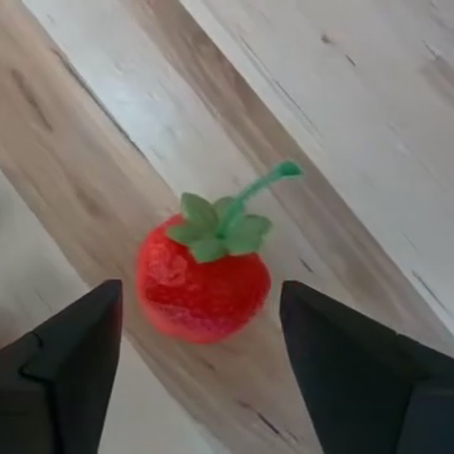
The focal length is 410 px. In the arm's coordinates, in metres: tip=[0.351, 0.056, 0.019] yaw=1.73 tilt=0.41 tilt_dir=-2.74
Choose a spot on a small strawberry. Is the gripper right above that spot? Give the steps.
Small strawberry: at (202, 273)
Spot straight below the gripper: (211, 302)
Gap right in the picture ≈ -0.003 m
Gap up in the picture ≈ 0.008 m
Picture right, in the arm's axes = (cos(yaw), sin(yaw)) = (cos(1.73), sin(1.73)) = (-0.159, 0.987)
Picture up, in the arm's axes = (-sin(yaw), cos(yaw)) = (-0.987, -0.159)
Move = gap right × picture right + gap up × picture up = -0.003 × (-0.159, 0.987) + 0.008 × (-0.987, -0.159) = (-0.007, -0.004) m
Target = tip + move = (0.351, 0.056) + (-0.007, -0.004) = (0.344, 0.052) m
Distance to move = √((-0.007)² + (-0.004)²) = 0.008 m
Lined up (within 0.02 m)? 0.008 < 0.02, so yes
